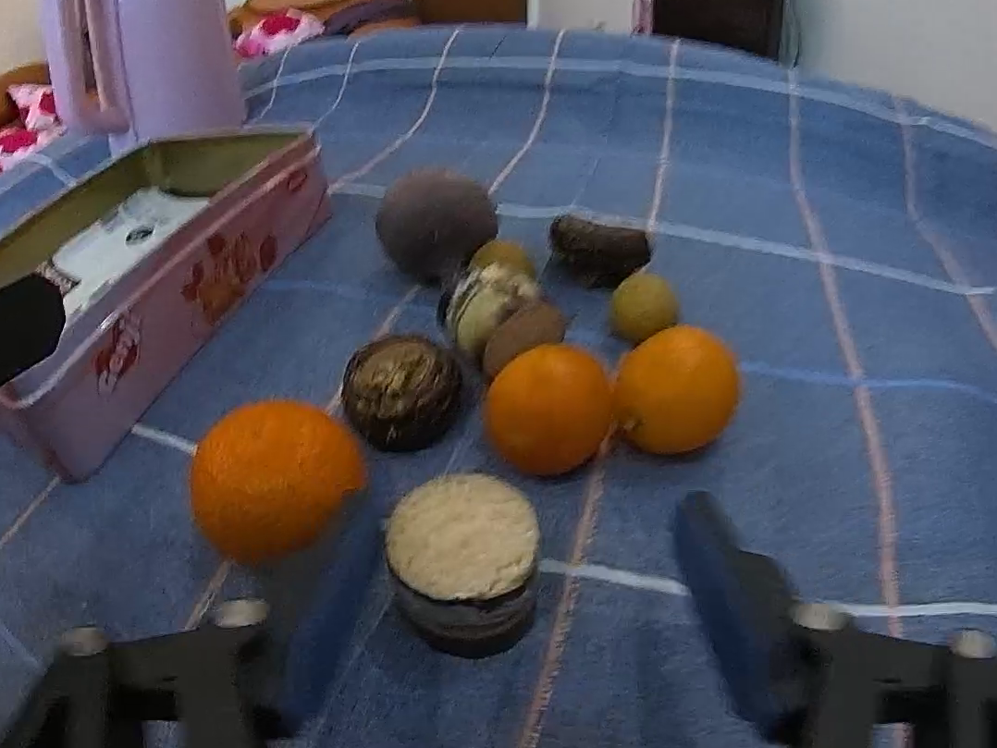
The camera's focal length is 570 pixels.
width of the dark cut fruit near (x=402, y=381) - 4 cm
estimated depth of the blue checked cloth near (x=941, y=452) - 15 cm
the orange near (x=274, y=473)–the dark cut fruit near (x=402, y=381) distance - 5 cm
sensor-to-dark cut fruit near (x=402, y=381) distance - 16 cm
